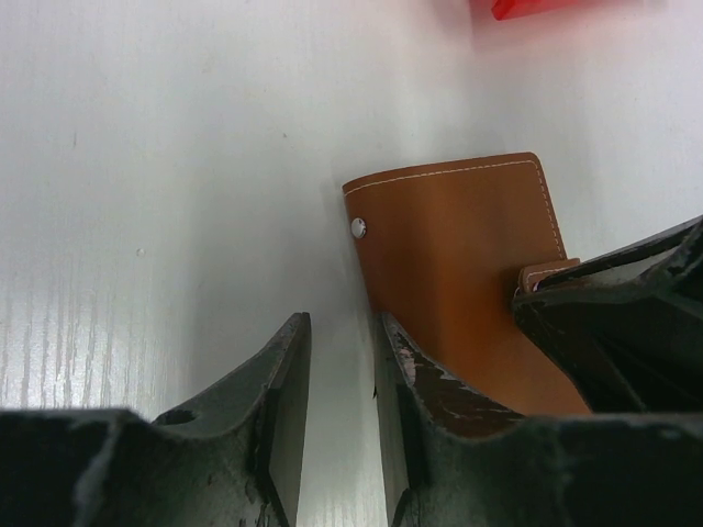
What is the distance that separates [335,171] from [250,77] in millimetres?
42

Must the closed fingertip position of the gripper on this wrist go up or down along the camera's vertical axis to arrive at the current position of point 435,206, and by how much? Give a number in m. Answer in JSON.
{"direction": "up", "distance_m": 0.038}

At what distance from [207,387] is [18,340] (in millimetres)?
52

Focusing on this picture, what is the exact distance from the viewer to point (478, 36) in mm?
193

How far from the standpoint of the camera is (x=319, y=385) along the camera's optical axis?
0.152m

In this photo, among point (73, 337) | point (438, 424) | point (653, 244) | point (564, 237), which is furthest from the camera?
point (564, 237)

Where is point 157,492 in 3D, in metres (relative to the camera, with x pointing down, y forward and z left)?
(0.019, 0.039, 0.016)

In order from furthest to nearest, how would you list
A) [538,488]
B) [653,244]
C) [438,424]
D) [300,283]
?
[300,283] → [653,244] → [438,424] → [538,488]

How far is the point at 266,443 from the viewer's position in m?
0.070

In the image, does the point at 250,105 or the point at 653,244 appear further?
the point at 250,105

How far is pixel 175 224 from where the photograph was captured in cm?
14.5

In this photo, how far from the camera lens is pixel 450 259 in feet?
0.527

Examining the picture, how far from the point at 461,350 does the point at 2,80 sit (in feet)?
0.530

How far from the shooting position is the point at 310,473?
147 mm

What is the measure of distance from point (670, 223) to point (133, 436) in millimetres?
243

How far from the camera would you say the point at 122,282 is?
0.137 metres

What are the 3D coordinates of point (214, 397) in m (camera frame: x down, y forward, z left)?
(0.024, 0.082, 0.024)

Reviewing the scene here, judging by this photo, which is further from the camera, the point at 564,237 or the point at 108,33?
the point at 564,237

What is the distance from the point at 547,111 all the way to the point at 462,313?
0.331ft

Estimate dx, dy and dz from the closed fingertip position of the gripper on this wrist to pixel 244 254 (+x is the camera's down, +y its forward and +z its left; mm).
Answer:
(-22, 1, 31)

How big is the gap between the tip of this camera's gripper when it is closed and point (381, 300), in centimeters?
1.6

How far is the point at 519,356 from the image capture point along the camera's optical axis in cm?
16.4

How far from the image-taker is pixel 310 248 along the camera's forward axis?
6.20 inches

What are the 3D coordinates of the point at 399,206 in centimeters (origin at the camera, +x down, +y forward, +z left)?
(-1.9, 15.9, -1.6)

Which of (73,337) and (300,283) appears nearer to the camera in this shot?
(73,337)

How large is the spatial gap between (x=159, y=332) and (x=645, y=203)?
0.677 ft

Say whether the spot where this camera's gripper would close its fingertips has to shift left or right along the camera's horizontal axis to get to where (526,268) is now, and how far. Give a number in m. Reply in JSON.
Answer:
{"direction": "right", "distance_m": 0.064}
